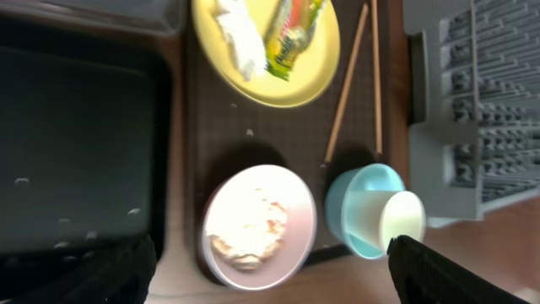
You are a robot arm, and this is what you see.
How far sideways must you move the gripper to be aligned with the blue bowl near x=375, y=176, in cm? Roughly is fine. Right by 14 centimeters.
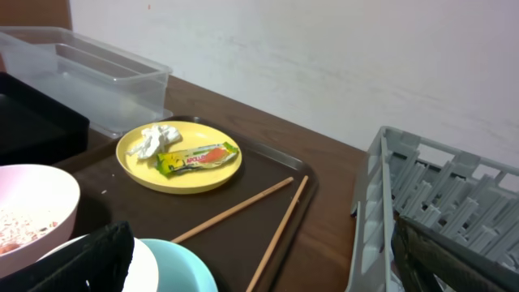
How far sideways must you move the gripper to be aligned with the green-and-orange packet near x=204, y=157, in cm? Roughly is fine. Left by 9 centimeters.
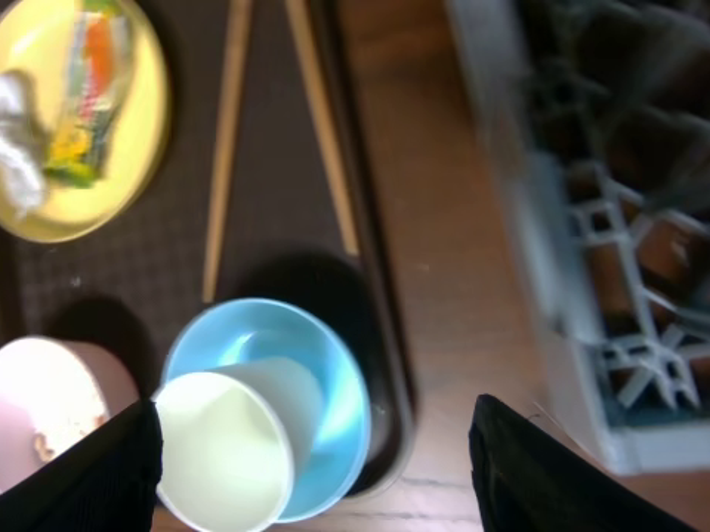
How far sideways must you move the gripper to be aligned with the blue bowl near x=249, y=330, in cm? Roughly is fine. Left by 4 centimeters.
